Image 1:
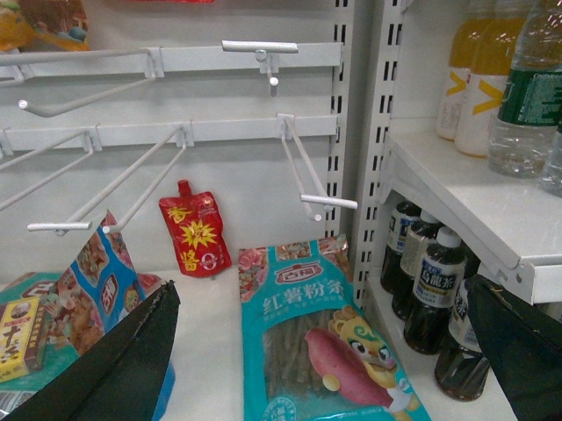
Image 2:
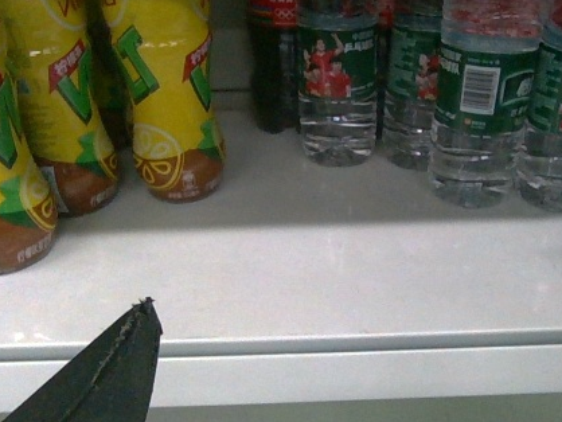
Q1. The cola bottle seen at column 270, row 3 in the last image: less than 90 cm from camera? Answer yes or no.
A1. yes

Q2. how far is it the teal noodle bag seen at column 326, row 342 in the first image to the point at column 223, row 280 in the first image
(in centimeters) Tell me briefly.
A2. Around 24.9 cm, point to point.

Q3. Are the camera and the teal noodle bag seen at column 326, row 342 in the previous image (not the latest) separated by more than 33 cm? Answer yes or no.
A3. yes

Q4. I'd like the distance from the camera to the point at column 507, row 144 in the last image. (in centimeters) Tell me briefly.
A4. About 35.5 cm.

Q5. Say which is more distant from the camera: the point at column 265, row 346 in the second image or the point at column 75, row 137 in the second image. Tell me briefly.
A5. The point at column 75, row 137 in the second image is further away.

